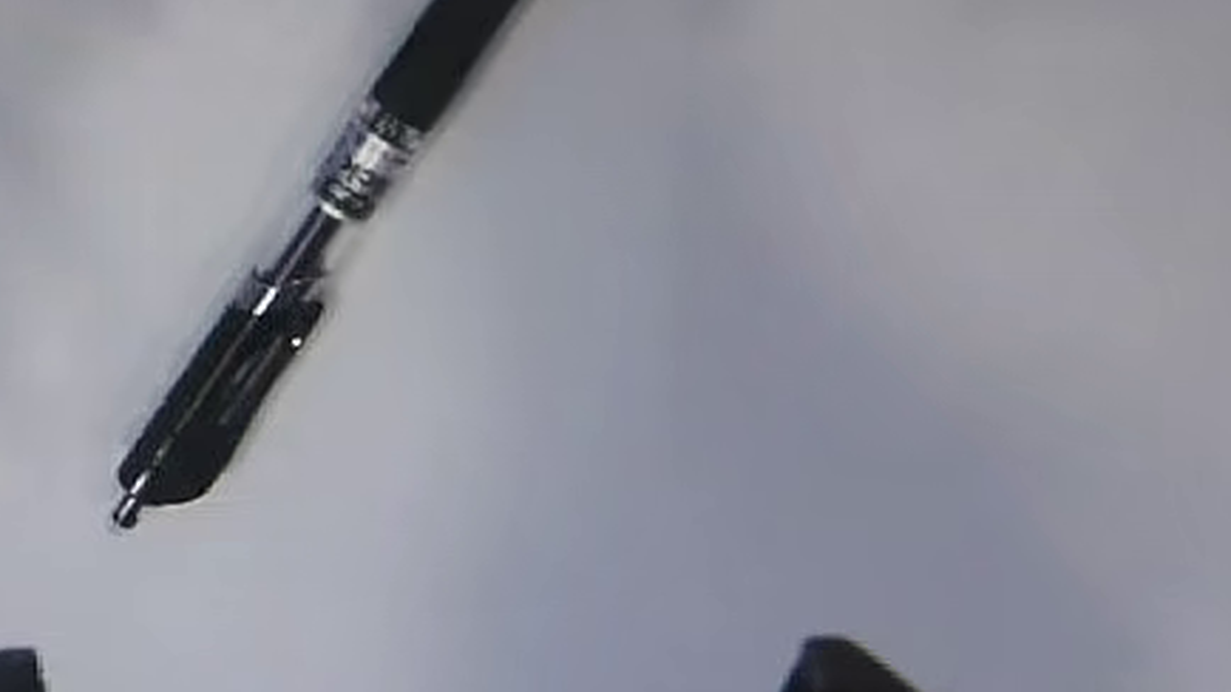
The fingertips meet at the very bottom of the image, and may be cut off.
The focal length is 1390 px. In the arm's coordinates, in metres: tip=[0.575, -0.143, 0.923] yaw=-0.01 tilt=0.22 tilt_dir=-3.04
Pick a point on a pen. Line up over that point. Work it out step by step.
Pen: pixel (202, 418)
Spot straight below the gripper: (556, 228)
Offset right in the picture ≈ -0.059 m
Offset up in the picture ≈ -0.035 m
Picture right, in the arm's axes = (cos(yaw), sin(yaw)) = (cos(-0.01), sin(-0.01)) = (1.000, -0.010)
Picture up, in the arm's axes = (-sin(yaw), cos(yaw)) = (0.010, 1.000)
Move = offset right × picture right + offset up × picture up = -0.059 × (1.000, -0.010) + (-0.035) × (0.010, 1.000) = (-0.059, -0.034) m
New position = tip + move = (0.575, -0.143) + (-0.059, -0.034) = (0.516, -0.177) m
Distance to move = √((-0.059)² + (-0.034)²) = 0.068 m
Already lined up (within 0.02 m)? 0.068 ≥ 0.02, so no
